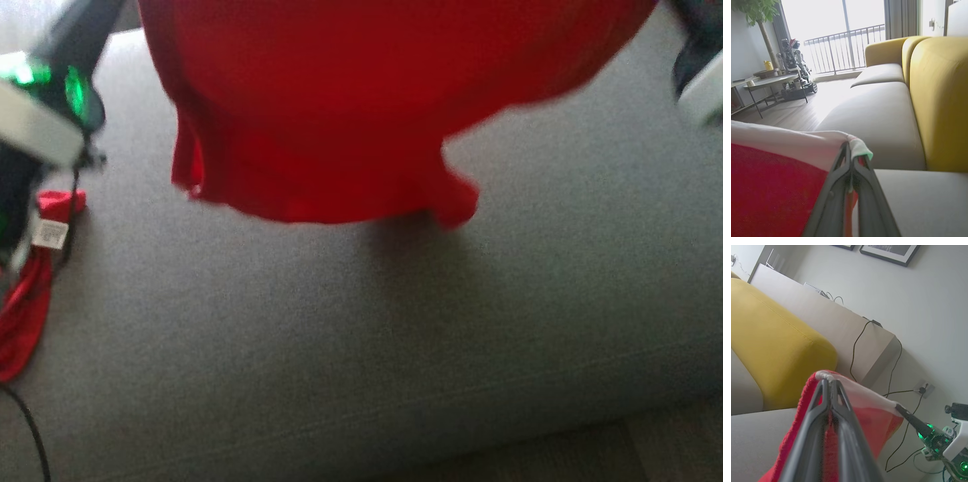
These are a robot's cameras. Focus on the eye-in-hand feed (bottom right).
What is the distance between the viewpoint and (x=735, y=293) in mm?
1034

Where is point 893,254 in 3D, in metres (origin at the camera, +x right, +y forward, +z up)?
(0.316, 1.224, 0.795)

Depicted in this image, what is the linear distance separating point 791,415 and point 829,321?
0.657m

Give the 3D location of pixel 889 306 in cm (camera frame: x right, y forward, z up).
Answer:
(27.4, 118.0, 39.5)

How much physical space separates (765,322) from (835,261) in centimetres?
95.8

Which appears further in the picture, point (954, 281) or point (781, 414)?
point (954, 281)

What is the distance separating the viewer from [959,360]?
0.972m

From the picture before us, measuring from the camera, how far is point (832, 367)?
2.886 ft

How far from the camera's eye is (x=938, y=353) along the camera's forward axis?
101.6 cm

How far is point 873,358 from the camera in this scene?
0.897 metres

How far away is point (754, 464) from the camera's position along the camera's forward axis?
33.3cm

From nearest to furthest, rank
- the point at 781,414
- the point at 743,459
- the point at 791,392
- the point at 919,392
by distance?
1. the point at 743,459
2. the point at 781,414
3. the point at 791,392
4. the point at 919,392

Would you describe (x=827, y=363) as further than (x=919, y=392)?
No

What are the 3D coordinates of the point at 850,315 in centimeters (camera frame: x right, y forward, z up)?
(0.5, 99.4, 29.0)

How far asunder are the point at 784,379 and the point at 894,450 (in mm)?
765

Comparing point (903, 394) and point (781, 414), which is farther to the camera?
point (903, 394)

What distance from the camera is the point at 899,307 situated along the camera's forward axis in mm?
1153

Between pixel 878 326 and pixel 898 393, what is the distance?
44.1 centimetres

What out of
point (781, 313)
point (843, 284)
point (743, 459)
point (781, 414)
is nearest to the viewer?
point (743, 459)

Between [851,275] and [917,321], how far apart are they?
66.4cm

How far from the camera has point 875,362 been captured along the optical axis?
896mm

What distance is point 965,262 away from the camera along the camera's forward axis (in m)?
1.045

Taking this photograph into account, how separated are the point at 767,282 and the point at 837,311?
2.904 ft
